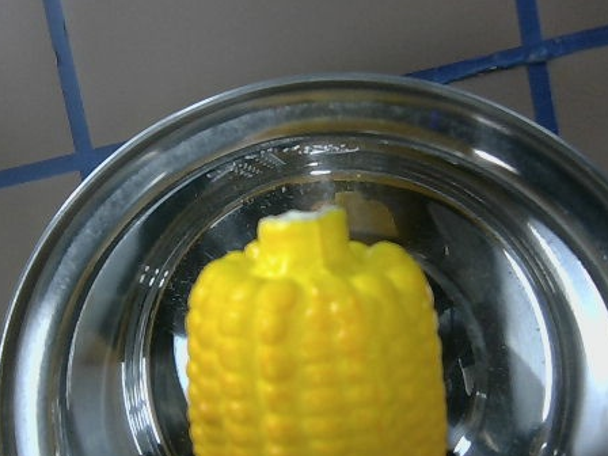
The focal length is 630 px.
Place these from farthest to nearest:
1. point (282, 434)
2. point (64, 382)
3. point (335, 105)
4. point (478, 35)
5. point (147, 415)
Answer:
point (478, 35), point (147, 415), point (64, 382), point (335, 105), point (282, 434)

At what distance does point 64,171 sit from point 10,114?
0.045 m

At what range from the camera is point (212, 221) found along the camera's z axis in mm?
279

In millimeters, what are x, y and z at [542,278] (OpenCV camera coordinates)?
(91, 20, 245)

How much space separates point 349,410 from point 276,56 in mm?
252

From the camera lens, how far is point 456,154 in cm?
21.1

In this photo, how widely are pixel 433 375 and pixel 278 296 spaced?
0.122 feet

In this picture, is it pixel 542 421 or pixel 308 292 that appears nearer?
pixel 308 292

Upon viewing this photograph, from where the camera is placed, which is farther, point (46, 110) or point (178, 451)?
point (46, 110)

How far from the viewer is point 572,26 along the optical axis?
12.73 inches

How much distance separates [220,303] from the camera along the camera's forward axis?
0.121m

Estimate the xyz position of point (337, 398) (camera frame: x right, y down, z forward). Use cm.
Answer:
(0.6, 3.2, 11.6)

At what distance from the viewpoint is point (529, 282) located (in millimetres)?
254

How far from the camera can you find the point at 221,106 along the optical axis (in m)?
0.209

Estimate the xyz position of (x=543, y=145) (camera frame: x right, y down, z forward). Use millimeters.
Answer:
(74, -25, 200)

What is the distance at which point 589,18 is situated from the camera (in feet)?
1.058

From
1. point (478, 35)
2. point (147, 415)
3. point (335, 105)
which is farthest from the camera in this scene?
point (478, 35)

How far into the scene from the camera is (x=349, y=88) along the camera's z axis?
206mm

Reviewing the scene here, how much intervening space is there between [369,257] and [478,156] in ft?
0.308

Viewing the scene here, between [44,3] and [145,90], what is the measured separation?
0.245 ft

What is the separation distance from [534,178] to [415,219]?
0.073m

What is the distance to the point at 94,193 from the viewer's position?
0.706ft

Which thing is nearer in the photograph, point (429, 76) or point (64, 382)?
point (64, 382)
